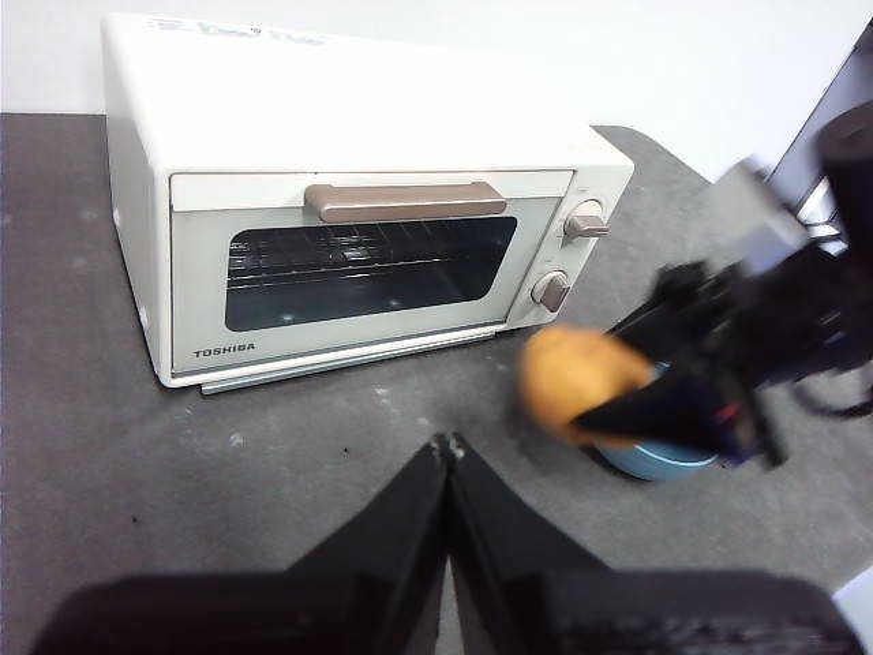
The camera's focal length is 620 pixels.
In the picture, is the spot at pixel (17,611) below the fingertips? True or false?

True

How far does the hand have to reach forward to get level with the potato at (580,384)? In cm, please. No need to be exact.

24 cm

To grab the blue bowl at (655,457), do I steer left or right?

Right

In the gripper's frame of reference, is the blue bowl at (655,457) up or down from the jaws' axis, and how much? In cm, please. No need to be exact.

19 cm down

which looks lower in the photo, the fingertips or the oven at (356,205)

The fingertips

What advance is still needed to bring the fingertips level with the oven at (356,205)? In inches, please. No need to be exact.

10 in

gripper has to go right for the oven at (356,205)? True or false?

False

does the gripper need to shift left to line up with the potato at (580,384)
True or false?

False

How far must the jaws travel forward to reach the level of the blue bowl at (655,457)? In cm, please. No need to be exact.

31 cm

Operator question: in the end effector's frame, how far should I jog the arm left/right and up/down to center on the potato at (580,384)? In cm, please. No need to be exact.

8 cm right and 10 cm down

